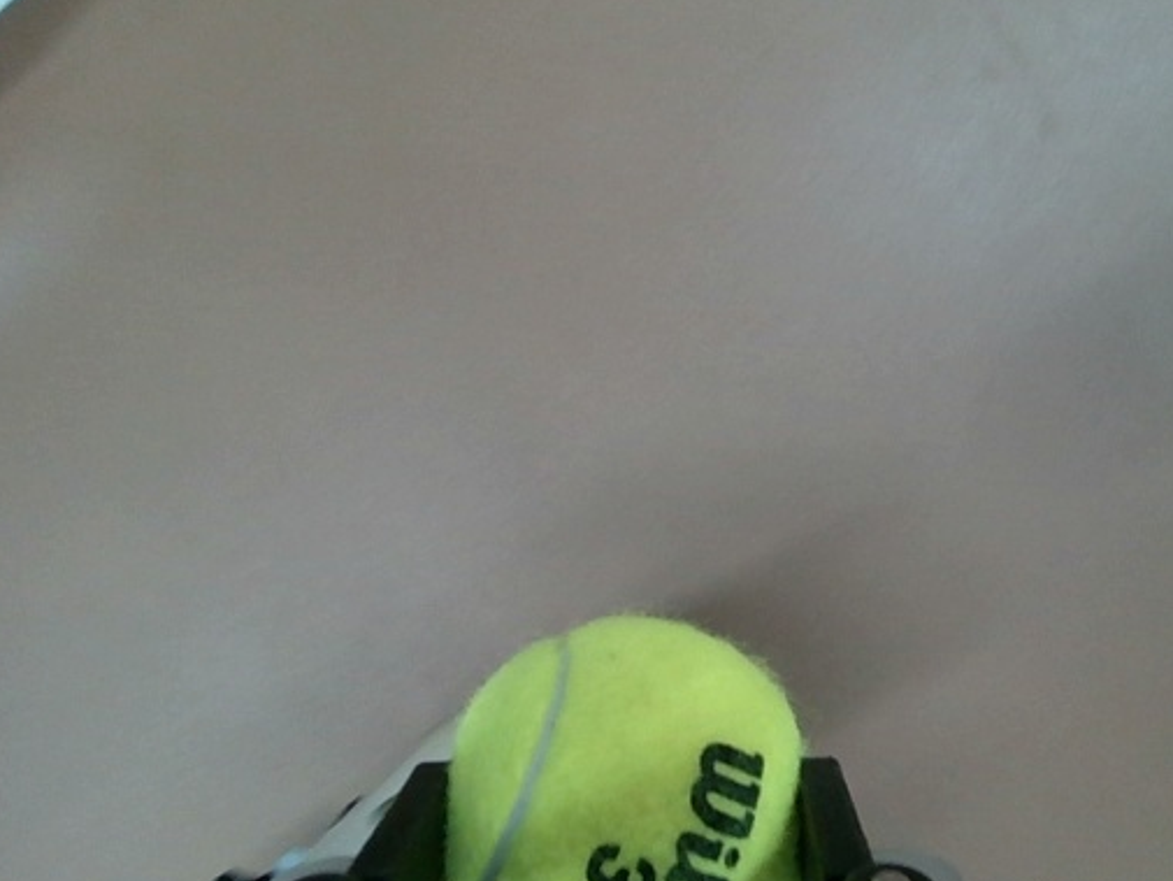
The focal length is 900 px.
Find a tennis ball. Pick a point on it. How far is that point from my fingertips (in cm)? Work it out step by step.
Where the fingertips would meet: at (626, 798), depth ≈ 16.4 cm
Tennis ball: at (625, 758), depth ≈ 13.2 cm
Forward = object depth − fingertip depth = 13.2 − 16.4 = -3.2 cm
Right of the fingertips ≈ 0.2 cm
Down from the fingertips ≈ -1.7 cm
Distance = √(forward² + right² + down²) = √((-3.2)² + 0.2² + (-1.7)²) = 3.6 cm
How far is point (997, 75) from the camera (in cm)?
36.0
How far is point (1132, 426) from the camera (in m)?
0.372
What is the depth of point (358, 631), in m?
0.432
